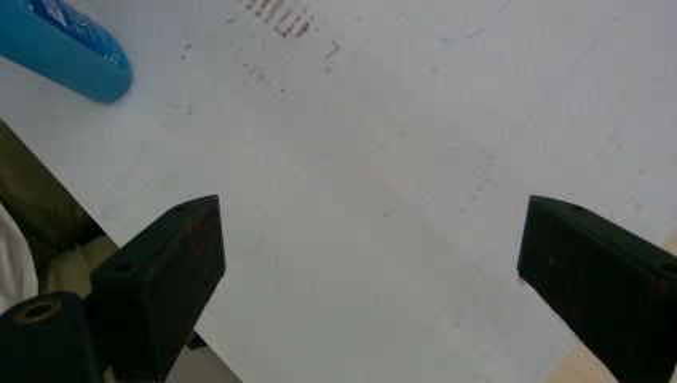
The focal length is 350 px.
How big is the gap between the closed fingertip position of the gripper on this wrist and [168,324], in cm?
6.4

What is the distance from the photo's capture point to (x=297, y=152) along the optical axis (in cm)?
31.4

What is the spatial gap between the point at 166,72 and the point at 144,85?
0.03 metres

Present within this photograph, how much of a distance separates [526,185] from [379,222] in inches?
4.95

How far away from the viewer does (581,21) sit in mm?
304

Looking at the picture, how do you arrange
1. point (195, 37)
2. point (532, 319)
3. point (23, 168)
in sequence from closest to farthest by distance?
1. point (532, 319)
2. point (195, 37)
3. point (23, 168)

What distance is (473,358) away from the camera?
271mm

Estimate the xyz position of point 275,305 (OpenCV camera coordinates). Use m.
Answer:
(-0.053, 0.097, 0.295)

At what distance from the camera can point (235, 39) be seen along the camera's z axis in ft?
1.11

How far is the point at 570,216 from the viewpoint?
79 mm

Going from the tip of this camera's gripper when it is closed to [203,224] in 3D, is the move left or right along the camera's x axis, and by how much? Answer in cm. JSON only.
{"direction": "left", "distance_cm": 4.1}

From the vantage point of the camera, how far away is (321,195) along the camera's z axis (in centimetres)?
30.6

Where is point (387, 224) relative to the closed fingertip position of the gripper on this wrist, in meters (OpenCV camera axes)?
(0.033, 0.022, 0.183)

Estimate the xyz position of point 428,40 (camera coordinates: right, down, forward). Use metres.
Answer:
(0.083, -0.138, 0.317)

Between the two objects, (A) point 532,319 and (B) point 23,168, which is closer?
(A) point 532,319

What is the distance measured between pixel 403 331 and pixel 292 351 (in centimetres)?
9.2

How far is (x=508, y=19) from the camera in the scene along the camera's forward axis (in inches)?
12.29

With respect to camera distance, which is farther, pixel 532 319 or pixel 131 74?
pixel 131 74

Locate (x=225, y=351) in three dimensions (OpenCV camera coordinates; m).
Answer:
(-0.095, 0.137, 0.293)

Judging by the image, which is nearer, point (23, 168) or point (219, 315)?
point (219, 315)

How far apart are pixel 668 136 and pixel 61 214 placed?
0.70 metres

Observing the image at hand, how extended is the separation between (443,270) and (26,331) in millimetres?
271

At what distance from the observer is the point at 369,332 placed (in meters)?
0.28

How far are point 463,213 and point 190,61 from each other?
0.29 meters

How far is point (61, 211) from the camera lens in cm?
48.7

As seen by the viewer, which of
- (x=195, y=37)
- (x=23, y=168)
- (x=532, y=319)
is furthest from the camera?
(x=23, y=168)

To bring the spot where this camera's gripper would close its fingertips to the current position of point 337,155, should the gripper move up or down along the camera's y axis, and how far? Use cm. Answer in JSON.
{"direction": "up", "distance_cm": 3.8}
